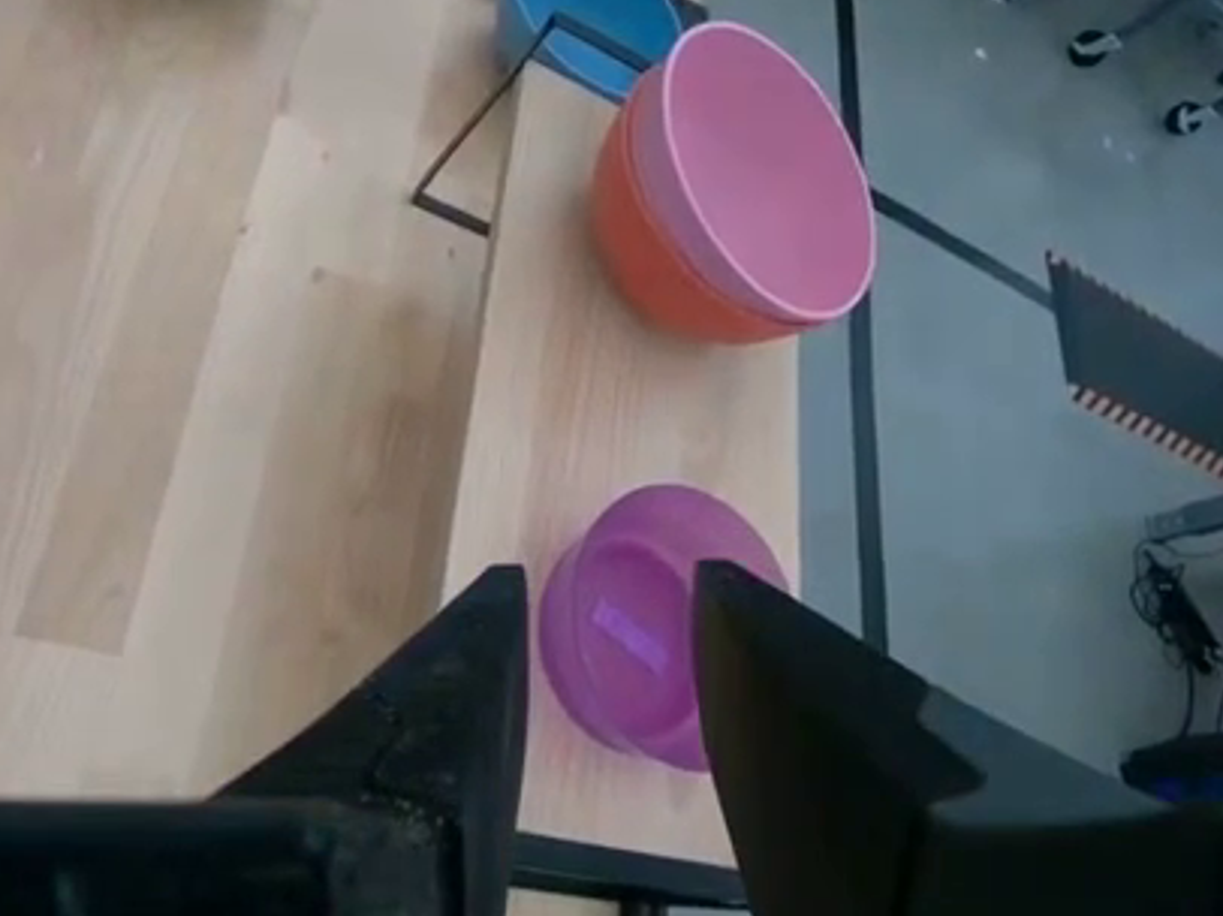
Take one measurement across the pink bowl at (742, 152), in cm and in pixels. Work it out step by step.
Actual span ≈ 14.8 cm
Edges: (672, 53), (844, 312)
Apparent span = sqrt((844 - 672)^2 + (312 - 53)^2) = 311 px
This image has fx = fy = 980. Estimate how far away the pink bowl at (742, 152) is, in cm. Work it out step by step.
Depth = focal length * actual span / apparent span = 980 * 14.8 / 311 = 46.6 cm
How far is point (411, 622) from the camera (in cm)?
54.9
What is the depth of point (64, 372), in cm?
50.0
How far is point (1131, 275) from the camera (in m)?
2.93
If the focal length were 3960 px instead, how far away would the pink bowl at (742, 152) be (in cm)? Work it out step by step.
Depth = focal length * actual span / apparent span = 3960 * 14.8 / 311 = 188.5 cm
